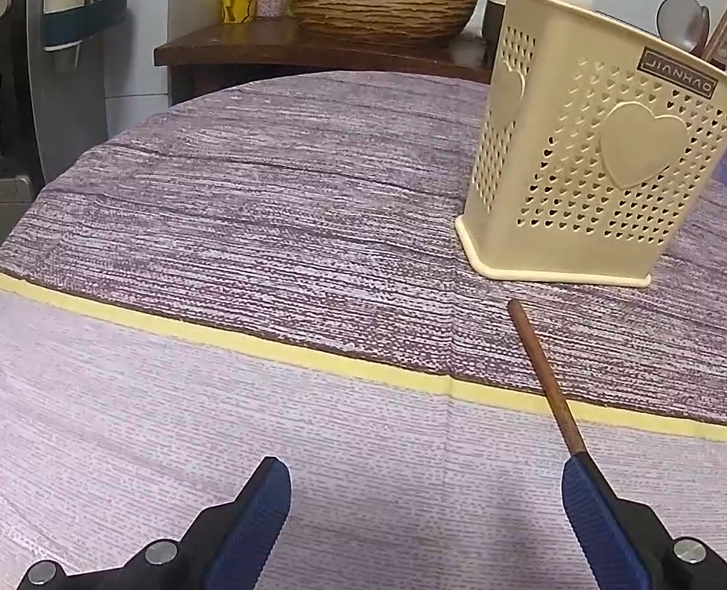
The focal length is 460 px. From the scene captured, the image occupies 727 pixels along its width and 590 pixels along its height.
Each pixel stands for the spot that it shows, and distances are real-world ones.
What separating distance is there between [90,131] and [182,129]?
654 mm

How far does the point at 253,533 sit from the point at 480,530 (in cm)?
9.3

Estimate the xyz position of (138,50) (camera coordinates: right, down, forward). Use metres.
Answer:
(-0.482, -0.512, 0.770)

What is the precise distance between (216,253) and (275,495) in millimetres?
174

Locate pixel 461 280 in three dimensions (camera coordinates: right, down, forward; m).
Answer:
(0.054, -0.008, 0.249)

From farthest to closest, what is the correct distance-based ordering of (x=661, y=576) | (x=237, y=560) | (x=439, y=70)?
(x=439, y=70)
(x=237, y=560)
(x=661, y=576)

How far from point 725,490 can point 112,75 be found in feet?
3.71

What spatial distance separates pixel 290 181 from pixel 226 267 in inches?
3.95

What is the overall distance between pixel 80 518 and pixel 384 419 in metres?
0.13

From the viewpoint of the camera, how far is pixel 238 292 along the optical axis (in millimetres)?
227

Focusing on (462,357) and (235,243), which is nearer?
(462,357)

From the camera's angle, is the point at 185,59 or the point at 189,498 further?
the point at 185,59

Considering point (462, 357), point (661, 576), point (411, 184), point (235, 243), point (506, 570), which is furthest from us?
point (411, 184)

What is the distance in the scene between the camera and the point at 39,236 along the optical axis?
0.828 feet

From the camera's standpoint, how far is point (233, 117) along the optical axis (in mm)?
403

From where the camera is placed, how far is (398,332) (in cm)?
21.5

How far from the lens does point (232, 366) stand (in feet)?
0.63

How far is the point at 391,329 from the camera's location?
21.6 cm

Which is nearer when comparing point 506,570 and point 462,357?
point 506,570

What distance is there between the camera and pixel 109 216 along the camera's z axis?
0.27 metres

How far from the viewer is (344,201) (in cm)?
30.0

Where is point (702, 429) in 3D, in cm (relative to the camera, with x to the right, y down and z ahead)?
(17.4, 6.7, 18.1)

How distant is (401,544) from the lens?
0.457ft
